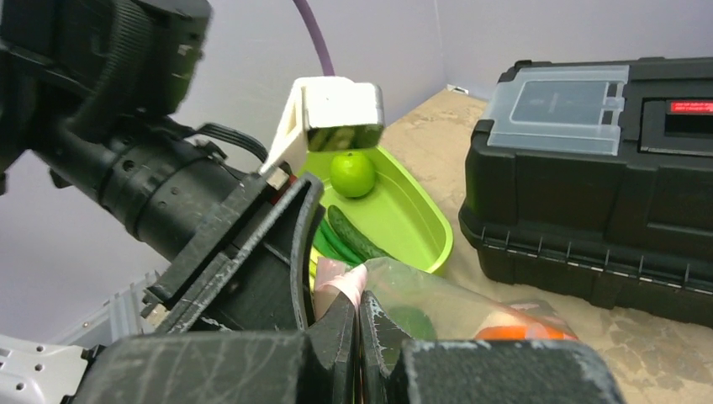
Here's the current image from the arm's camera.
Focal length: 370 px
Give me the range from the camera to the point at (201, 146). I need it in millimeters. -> 192 millimeters
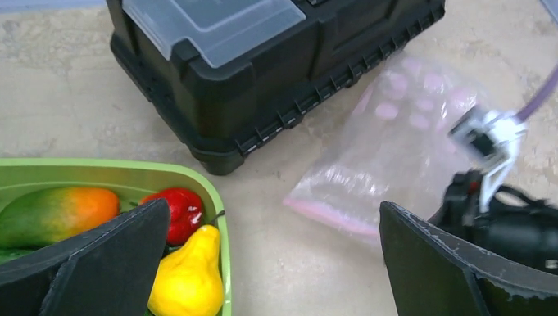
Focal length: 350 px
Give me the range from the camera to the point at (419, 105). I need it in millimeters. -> 552 millimeters
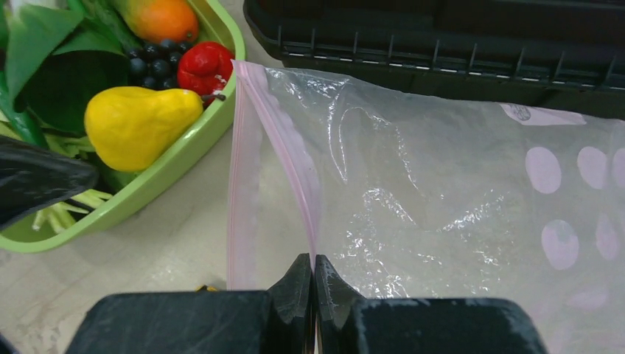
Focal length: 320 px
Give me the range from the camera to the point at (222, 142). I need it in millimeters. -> 345 millimeters
